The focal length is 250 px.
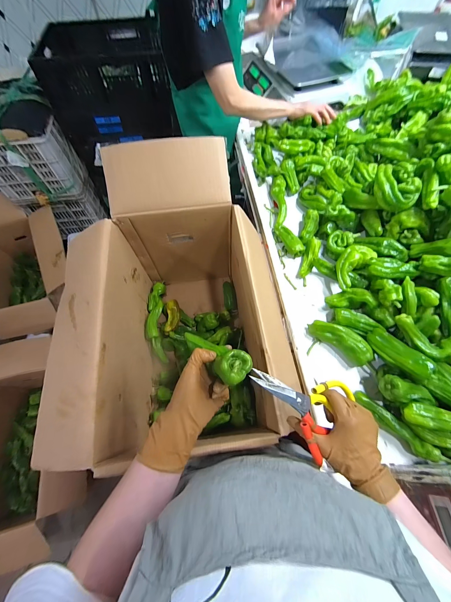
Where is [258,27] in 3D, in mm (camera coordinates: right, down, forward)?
(108, -903, 801)

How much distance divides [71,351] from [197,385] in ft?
0.877

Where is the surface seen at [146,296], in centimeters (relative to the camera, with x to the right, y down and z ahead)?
(-24.9, -1.7, 77.7)

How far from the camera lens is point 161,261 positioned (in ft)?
2.483

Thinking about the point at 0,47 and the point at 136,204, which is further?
the point at 0,47

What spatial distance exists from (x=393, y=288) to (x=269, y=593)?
53.7cm

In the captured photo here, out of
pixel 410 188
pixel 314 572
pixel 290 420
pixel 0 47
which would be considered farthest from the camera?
pixel 0 47

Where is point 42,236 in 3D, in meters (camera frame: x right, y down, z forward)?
(-0.856, -0.306, 1.162)

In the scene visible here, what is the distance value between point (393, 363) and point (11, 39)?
1.781 m

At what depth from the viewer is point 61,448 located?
397mm

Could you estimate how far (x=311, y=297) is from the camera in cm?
62.0

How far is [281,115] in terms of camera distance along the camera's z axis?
2.497 feet

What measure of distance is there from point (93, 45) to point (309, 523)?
1.643 meters

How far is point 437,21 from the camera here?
38.58 inches

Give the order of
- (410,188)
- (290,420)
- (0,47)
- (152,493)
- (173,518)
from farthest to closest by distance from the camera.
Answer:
(0,47), (410,188), (290,420), (152,493), (173,518)

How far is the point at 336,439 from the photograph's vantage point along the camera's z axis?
342mm

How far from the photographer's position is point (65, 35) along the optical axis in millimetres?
1008

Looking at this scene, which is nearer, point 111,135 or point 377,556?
point 377,556

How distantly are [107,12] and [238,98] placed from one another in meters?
0.834

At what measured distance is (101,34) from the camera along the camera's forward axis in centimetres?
101.6

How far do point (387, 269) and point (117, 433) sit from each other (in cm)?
65.6

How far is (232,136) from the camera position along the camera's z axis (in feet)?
2.779

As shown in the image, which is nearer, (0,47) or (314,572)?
(314,572)
